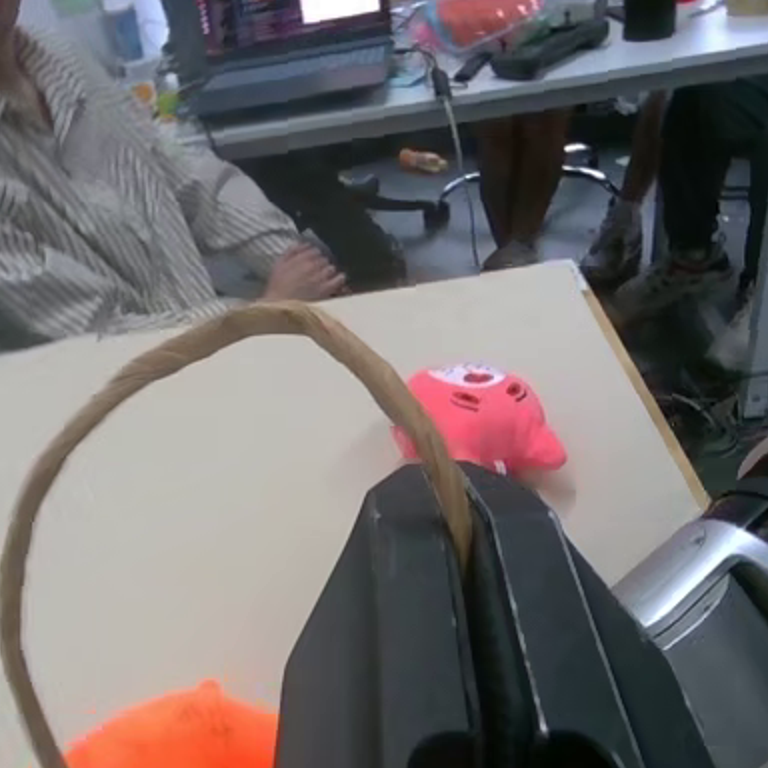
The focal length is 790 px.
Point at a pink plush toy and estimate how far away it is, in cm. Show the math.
Location: (487, 415)
Edge pixels: (457, 367), (522, 470)
Apparent size = √((522 − 457)² + (470 − 367)²) = 122 px
Actual size ≈ 7.1 cm
Depth = focal length × actual size / apparent size = 790 × 7.1 / 122 = 46.0 cm
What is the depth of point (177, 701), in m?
0.323
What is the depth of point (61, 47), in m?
0.972
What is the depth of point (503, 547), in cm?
7.2
